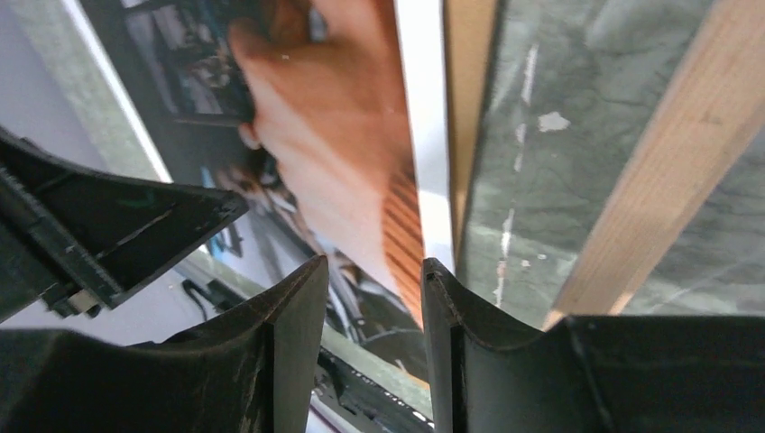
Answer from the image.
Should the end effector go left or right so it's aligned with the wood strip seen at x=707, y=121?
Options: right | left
right

